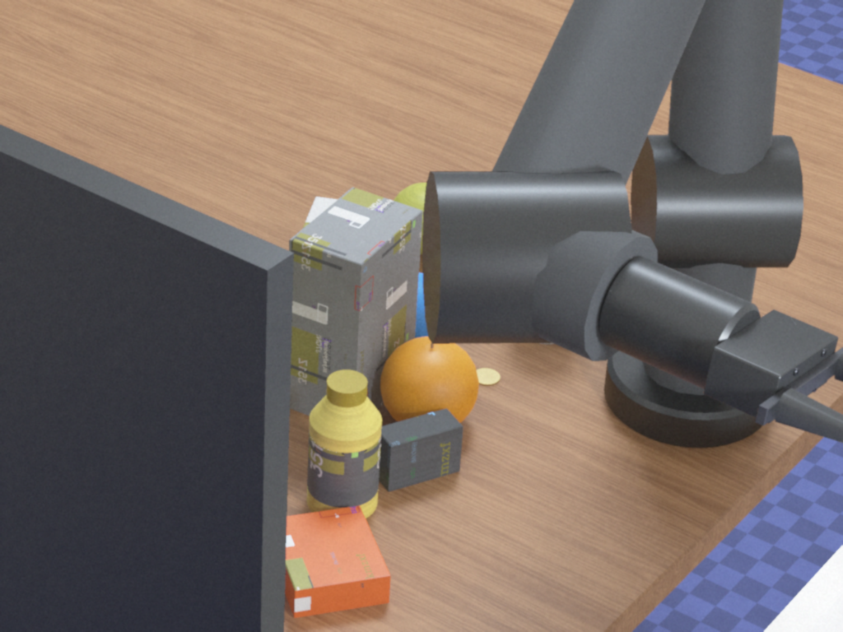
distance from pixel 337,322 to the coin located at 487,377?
0.18 m.

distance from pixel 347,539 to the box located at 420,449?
0.12 m.

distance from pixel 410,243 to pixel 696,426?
0.27 m.

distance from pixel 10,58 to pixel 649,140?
0.83 m.

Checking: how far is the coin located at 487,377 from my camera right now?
1.93 m.

